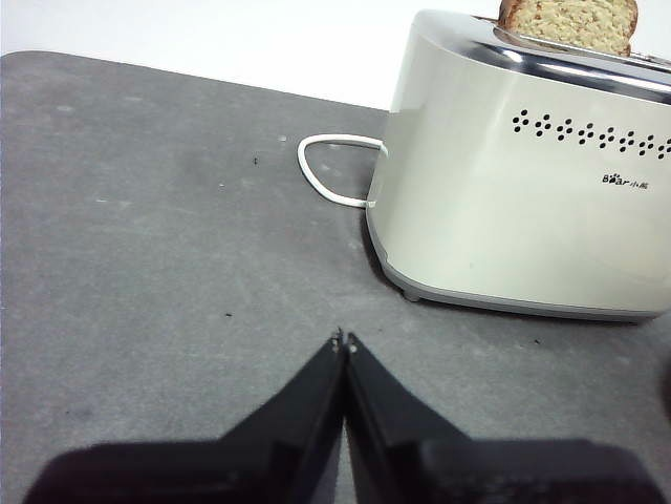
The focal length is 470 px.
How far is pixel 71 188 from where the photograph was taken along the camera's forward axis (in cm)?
40.2

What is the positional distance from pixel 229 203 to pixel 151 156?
0.111 m

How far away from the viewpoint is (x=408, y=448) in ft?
0.201

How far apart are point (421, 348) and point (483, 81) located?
169mm

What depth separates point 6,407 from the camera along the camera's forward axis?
0.231 m

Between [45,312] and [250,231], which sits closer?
[45,312]

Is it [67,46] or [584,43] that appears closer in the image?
[584,43]

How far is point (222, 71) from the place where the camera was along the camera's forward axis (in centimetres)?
74.3

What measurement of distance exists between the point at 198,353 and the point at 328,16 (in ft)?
1.970

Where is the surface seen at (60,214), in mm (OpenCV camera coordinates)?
(-217, -29, 367)

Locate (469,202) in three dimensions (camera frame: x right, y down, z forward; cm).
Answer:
(7.9, -3.2, 29.9)

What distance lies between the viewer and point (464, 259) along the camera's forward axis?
32.2cm

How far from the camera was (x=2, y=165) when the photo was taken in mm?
412

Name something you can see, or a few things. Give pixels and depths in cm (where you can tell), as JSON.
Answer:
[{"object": "white cord", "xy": [318, 185]}, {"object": "toaster", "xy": [524, 189], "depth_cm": 29.4}]

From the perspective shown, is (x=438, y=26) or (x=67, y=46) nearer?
(x=438, y=26)

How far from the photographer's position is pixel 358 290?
1.175 ft

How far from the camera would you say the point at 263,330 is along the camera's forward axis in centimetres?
30.6

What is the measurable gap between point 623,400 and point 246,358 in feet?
0.804
